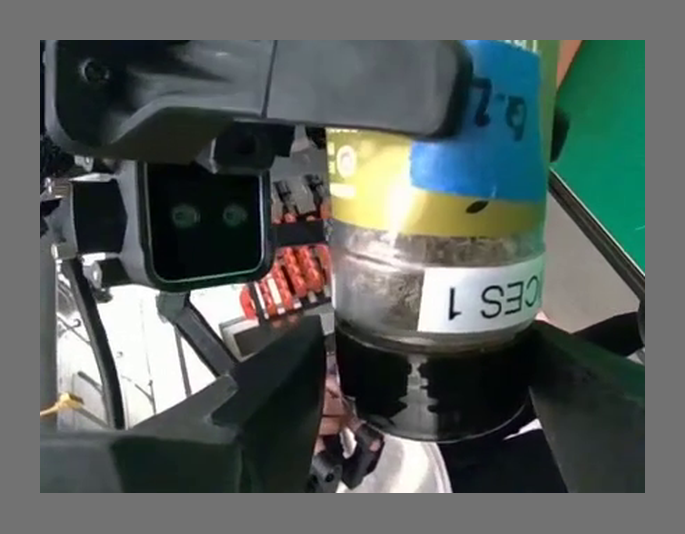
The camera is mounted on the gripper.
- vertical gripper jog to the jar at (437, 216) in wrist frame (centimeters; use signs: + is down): -3.6
